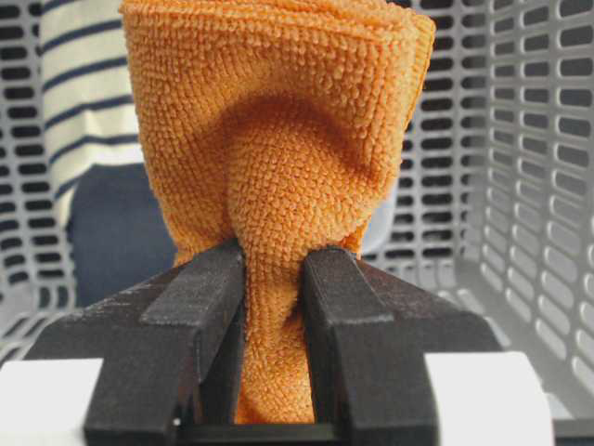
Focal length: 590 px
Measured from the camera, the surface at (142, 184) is 37.5 centimeters away.
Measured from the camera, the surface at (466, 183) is 46.4 centimeters away.
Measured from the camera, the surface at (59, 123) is 34.0 centimeters away.
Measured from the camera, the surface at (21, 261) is 46.7 centimeters away.
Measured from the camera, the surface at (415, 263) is 47.7 centimeters away.
